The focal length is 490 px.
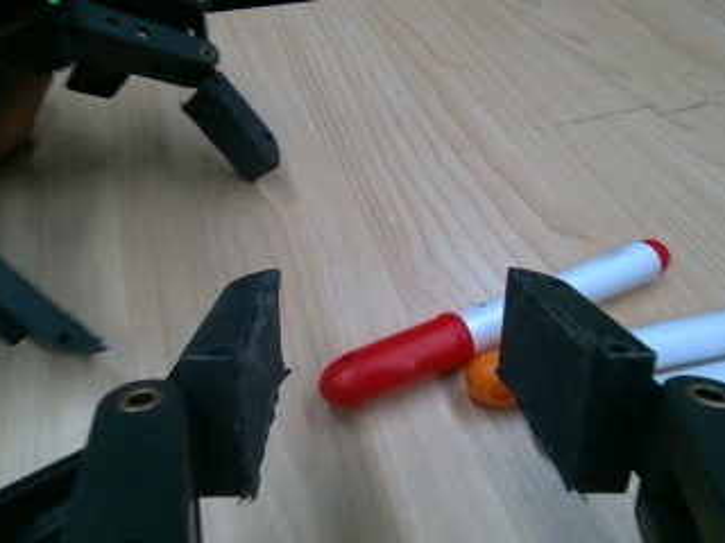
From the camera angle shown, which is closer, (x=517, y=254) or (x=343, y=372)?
(x=343, y=372)

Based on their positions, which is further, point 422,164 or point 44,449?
point 422,164

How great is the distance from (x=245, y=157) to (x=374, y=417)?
0.113 metres

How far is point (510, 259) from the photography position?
0.624ft

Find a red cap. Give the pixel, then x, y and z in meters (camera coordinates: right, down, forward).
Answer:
[415,358], at (0.015, 0.026, 0.145)

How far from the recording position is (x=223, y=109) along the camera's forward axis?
0.601 feet

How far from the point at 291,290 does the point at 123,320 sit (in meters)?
0.057

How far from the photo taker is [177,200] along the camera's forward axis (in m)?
0.197

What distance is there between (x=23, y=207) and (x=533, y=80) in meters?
0.252

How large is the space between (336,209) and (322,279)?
0.036 metres

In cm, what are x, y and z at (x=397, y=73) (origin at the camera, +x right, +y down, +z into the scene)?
(1.9, -10.6, 26.4)

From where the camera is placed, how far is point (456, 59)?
27.6 centimetres

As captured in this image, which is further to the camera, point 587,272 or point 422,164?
point 422,164

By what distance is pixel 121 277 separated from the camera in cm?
17.3

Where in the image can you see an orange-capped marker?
[488, 378]

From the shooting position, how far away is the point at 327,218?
0.646 feet

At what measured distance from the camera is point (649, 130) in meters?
0.248

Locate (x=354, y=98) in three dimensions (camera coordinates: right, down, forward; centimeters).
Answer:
(-0.4, -8.7, 24.7)

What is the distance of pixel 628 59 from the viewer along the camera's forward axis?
0.946 ft
